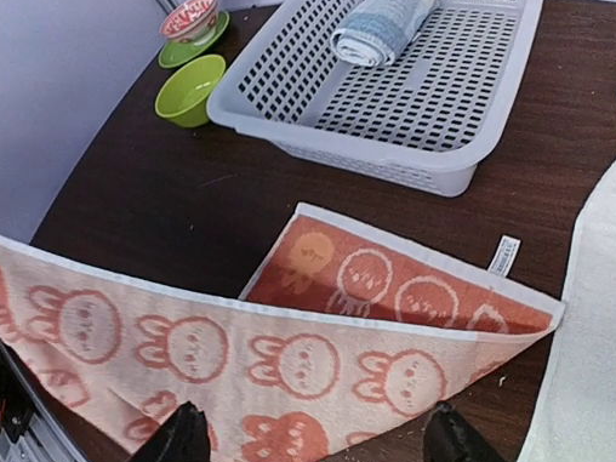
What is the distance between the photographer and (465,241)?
0.31 m

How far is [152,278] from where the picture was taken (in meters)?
0.43

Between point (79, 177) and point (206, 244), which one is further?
point (79, 177)

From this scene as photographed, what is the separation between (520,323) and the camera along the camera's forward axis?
263 millimetres

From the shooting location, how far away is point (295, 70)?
41.8 cm

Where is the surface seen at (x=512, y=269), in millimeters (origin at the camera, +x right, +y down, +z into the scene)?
(154, 31, 284)

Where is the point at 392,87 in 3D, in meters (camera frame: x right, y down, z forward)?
(0.090, -0.151, 0.412)

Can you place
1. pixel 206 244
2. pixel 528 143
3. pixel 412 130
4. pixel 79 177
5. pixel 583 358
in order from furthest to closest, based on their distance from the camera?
pixel 79 177
pixel 206 244
pixel 412 130
pixel 528 143
pixel 583 358

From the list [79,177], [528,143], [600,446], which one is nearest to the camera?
[600,446]

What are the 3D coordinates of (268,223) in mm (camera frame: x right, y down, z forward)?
(-39, -7, 402)

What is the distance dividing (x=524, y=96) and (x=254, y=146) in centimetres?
30.0

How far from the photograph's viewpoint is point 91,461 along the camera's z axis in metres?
0.35

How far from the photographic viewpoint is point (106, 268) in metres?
0.48

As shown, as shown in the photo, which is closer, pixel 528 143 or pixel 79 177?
pixel 528 143

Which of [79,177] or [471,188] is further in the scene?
[79,177]

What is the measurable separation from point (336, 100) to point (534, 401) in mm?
353

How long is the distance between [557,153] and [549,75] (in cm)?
10.0

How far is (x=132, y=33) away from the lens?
28.72 inches

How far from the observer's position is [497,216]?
30.8cm

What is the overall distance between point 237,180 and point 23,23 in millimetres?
520

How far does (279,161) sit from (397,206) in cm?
14.7

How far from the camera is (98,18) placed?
0.65 meters

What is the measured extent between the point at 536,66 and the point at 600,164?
0.13 meters
